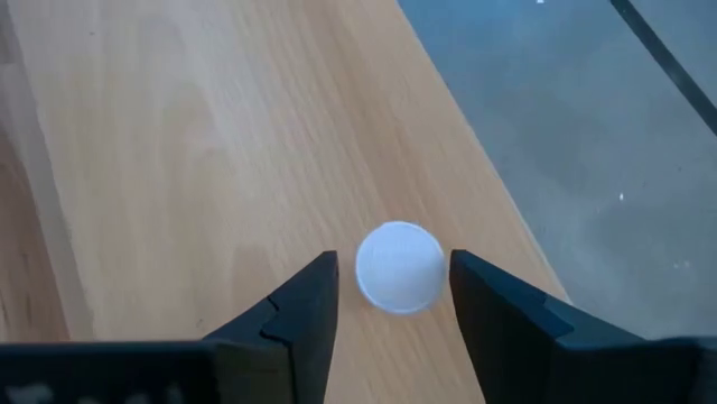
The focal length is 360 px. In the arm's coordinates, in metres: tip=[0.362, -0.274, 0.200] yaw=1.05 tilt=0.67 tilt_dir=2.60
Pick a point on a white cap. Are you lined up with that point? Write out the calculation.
White cap: at (399, 266)
Where the gripper would land, going straight down: (402, 265)
Gap right in the image: about -0.002 m
Gap up in the image: about -0.001 m
Image right, in the arm's axes = (cos(yaw), sin(yaw)) = (cos(1.05), sin(1.05)) = (0.498, 0.867)
Image up, in the arm's axes = (-sin(yaw), cos(yaw)) = (-0.867, 0.498)
Move = gap right * image right + gap up * image up = -0.002 * (0.498, 0.867) + (-0.001) * (-0.867, 0.498) = (0.000, -0.002) m
Target = tip + move = (0.362, -0.274) + (0.000, -0.002) = (0.362, -0.276) m
Distance to move = sqrt(0.000^2 + (-0.002)^2) = 0.002 m
Lined up (within 0.02 m)? 0.002 < 0.02, so yes
